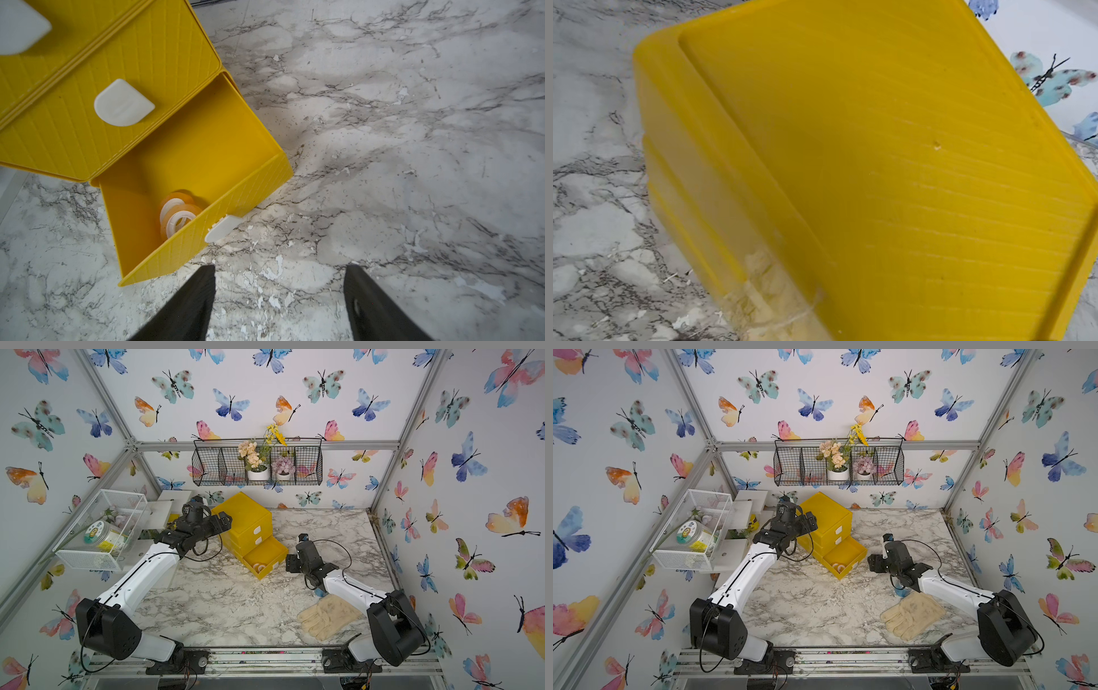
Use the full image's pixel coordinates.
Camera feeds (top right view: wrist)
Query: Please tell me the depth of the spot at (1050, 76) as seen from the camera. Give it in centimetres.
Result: 51.8
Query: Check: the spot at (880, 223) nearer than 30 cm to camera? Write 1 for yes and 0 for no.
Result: 1
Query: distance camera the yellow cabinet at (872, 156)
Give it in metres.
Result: 0.160
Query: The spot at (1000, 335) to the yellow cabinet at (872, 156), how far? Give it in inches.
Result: 3.6
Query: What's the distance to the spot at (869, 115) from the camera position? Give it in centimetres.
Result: 16.6
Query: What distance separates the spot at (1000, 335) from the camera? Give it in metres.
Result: 0.156
